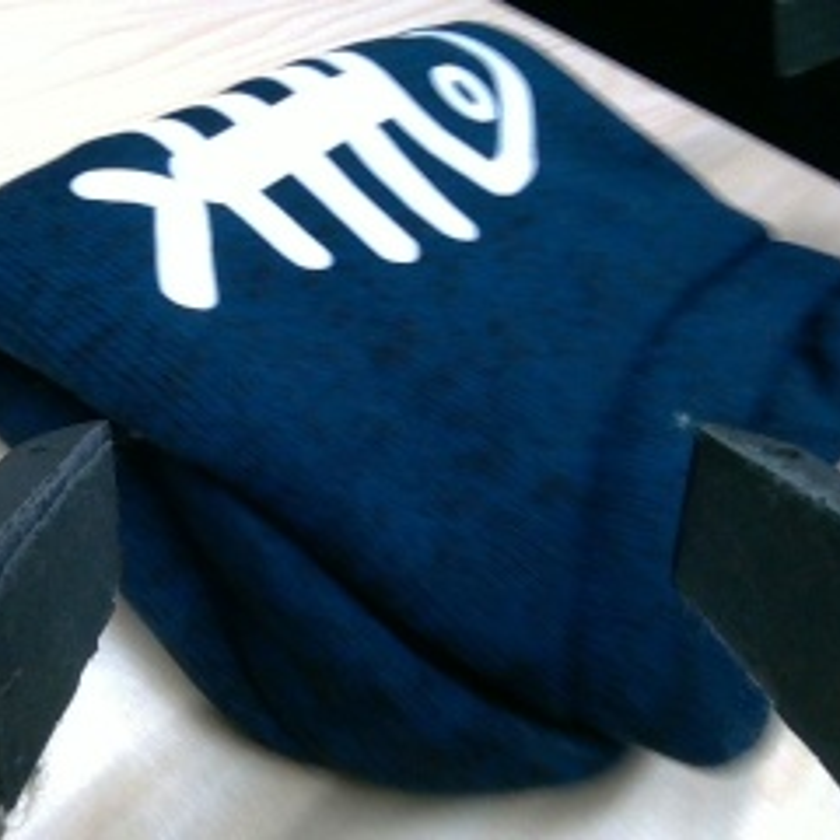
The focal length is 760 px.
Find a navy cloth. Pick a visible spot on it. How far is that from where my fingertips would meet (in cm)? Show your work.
Where the fingertips would meet: pixel (397, 470), depth: about 11.4 cm
Navy cloth: pixel (400, 306), depth: about 14.9 cm
Ahead = object depth - fingertip depth = 14.9 - 11.4 = 3.5 cm
Right of the fingertips: about 0.4 cm
Down from the fingertips: about -3.0 cm
Straight-line distance = sqrt(ahead^2 + right^2 + down^2) = sqrt(3.5^2 + 0.4^2 + (-3.0)^2) = 4.6 cm
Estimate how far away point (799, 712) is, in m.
0.075
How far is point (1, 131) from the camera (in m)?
0.229
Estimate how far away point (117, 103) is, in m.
0.255
